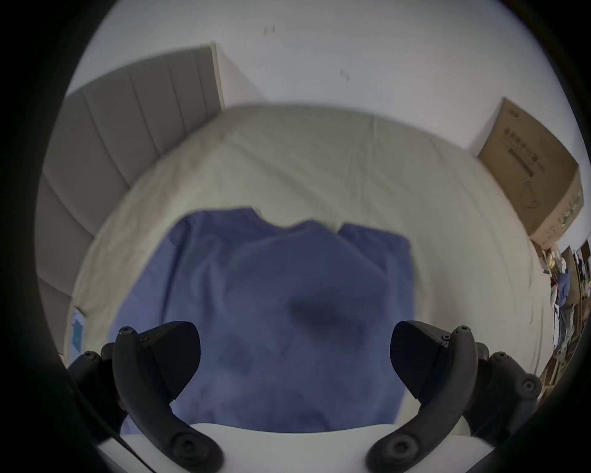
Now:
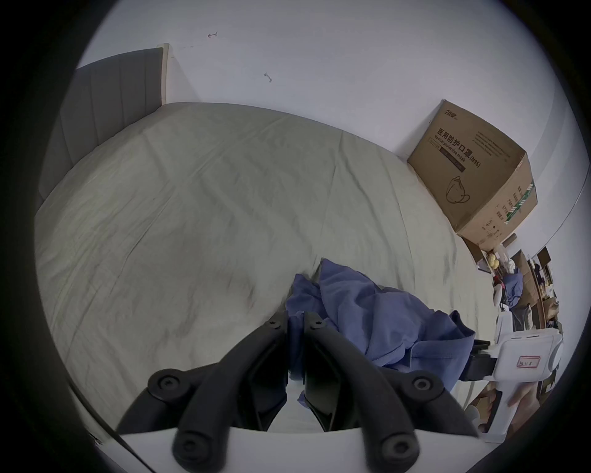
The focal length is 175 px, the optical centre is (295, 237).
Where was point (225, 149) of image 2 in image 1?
[355, 157]
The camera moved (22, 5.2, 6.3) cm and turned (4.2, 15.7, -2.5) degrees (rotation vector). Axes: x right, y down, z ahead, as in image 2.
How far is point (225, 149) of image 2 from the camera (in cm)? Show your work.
Match in image 1: (355, 157)
Lens distortion: too large to triangulate
Depth by eye: about 37.8 cm
